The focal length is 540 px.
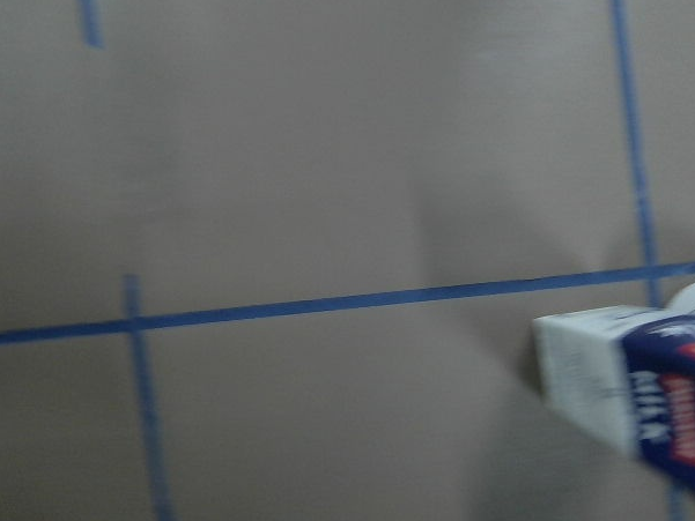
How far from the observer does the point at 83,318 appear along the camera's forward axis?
1.325ft

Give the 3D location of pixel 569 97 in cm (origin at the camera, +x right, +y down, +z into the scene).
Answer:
(17.1, -12.6, 41.5)

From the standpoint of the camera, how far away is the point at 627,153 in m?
0.417

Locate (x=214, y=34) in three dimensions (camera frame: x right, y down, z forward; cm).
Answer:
(-9.9, -17.0, 40.5)

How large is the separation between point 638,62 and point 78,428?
51.2 centimetres

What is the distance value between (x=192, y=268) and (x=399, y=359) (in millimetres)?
172

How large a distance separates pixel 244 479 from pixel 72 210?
0.791 ft

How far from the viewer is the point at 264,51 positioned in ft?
1.332

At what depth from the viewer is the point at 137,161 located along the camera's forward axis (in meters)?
0.404

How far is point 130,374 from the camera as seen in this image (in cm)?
40.6

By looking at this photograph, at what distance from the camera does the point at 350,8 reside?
0.408 meters

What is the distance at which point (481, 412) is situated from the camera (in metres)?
0.415

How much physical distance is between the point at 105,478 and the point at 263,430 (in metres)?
0.124

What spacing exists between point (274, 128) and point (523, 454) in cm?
31.6

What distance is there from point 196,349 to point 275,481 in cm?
11.8

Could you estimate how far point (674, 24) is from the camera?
16.40 inches

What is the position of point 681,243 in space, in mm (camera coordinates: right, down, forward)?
(262, -14, 419)

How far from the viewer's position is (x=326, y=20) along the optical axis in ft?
1.336
